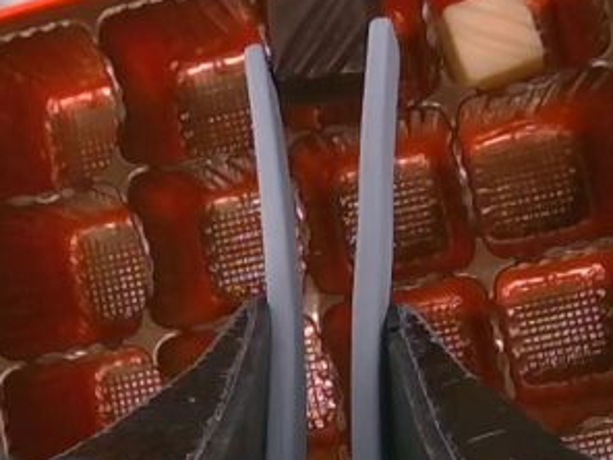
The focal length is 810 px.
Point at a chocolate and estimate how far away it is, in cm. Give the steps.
Location: (319, 19)
Opposite edges: (270, 42), (365, 36)
Apparent span = √((365 − 270)² + (42 − 36)²) = 95 px
Actual span ≈ 2.1 cm
Depth = focal length × actual span ÷ apparent span = 810 × 2.1 ÷ 95 = 17.9 cm
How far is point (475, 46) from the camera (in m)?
0.215
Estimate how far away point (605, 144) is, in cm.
21.2
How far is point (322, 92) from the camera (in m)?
0.187
